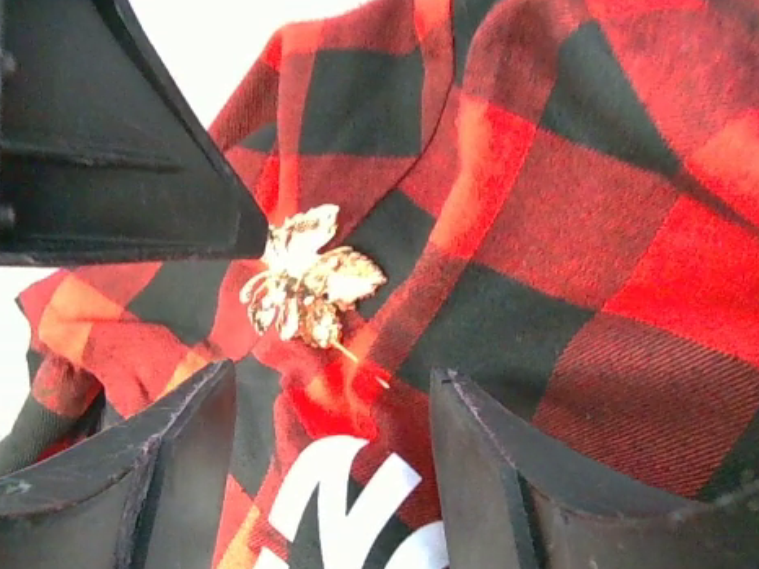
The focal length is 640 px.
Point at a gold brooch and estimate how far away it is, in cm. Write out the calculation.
Location: (302, 292)
Edges: (295, 336), (338, 212)
Size in the image = sqrt((338 - 295)^2 + (336 - 212)^2) = 131 px
True size ≈ 4.0 cm
Distance from the camera = focal length * true size / size in the image = 640 * 4.0 / 131 = 19.5 cm
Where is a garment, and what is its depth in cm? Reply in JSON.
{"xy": [582, 137], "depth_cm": 14.9}
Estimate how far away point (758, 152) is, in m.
0.11
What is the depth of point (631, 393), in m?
0.13
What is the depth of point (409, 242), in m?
0.18
